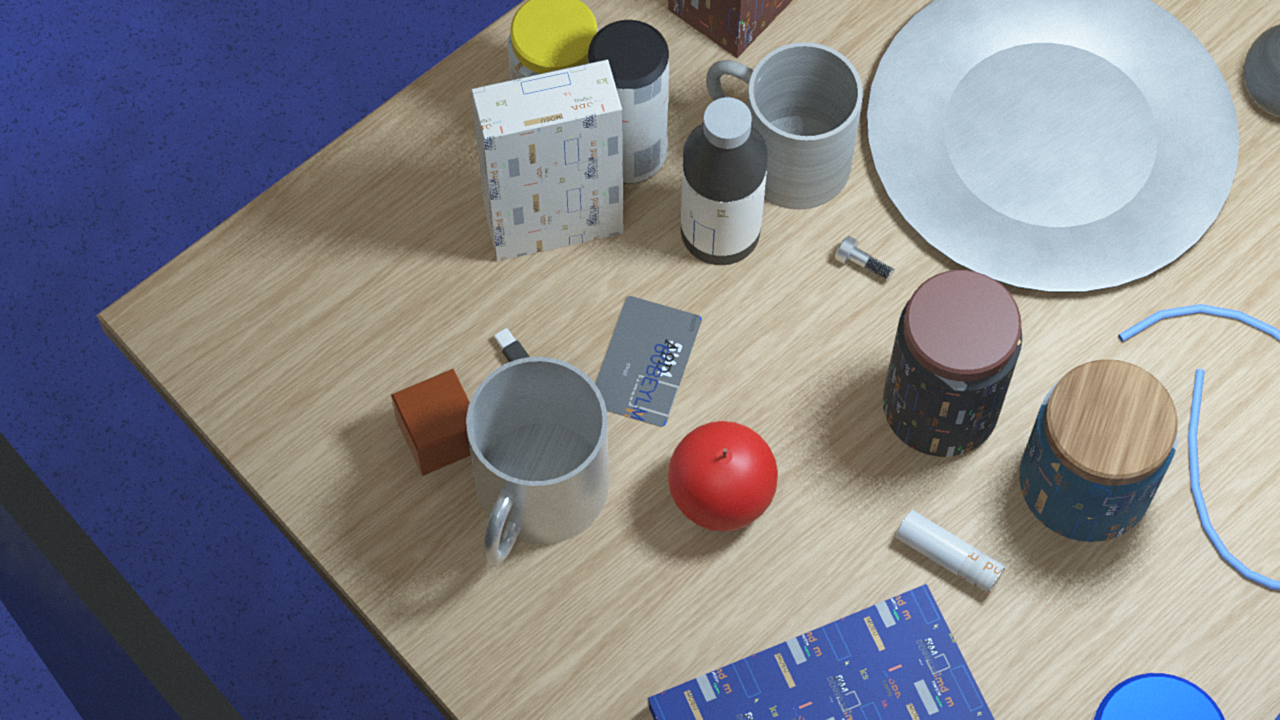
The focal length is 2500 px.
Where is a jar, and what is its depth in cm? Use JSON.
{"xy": [1099, 450], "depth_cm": 153.6}
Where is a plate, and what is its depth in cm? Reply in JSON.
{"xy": [1053, 137], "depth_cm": 174.8}
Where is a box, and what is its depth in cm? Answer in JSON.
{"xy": [550, 159], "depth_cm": 160.2}
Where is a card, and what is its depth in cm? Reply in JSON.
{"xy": [647, 360], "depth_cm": 167.8}
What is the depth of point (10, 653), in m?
2.282
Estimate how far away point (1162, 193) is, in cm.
172.4
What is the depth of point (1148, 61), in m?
1.768
